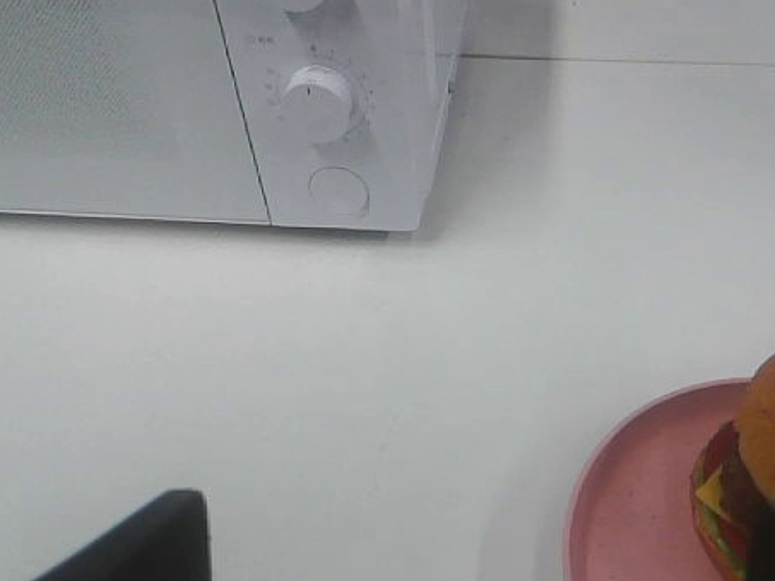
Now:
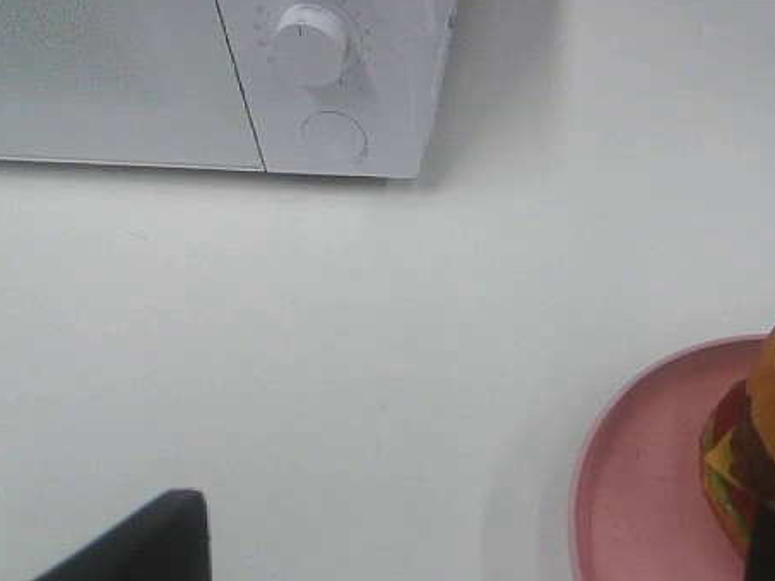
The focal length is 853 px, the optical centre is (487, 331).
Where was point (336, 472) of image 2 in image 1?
[335, 510]
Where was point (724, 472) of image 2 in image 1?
[714, 506]
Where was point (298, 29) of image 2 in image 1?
[307, 89]
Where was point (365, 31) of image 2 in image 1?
[369, 91]
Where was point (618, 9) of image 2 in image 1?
[608, 77]
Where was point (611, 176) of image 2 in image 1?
[603, 230]
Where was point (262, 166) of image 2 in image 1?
[269, 219]
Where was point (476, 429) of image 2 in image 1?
[473, 469]
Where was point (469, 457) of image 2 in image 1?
[466, 495]
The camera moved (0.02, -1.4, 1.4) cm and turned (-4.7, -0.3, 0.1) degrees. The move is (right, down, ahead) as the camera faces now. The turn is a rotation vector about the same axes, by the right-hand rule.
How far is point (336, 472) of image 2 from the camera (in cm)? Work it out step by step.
Same point in image 1: (335, 510)
Lens distortion: small
Without the rotation = (335, 510) rotated by (4.7, 0.3, -0.1) degrees = (342, 438)
Parallax in y = 438 - 472 = -34 px
Pixels from centre = 438 - 331 = 107 px
Depth = (focal length · move down - pixels from centre · move ahead) / parallax = (853 · (-1.4) - 107 · 1.4) / (-34) = (-1194.2 - 149.8) / (-34) = -1344 / (-34) = 39.5 cm
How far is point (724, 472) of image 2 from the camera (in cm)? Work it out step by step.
Same point in image 1: (714, 506)
Lens distortion: small
Without the rotation = (714, 506) rotated by (4.7, 0.3, -0.1) degrees = (716, 434)
Parallax in y = 434 - 472 = -38 px
Pixels from centre = 434 - 331 = 103 px
Depth = (focal length · move down - pixels from centre · move ahead) / parallax = (853 · (-1.4) - 103 · 1.4) / (-38) = (-1194.2 - 144.2) / (-38) = -1338.4 / (-38) = 35.2 cm
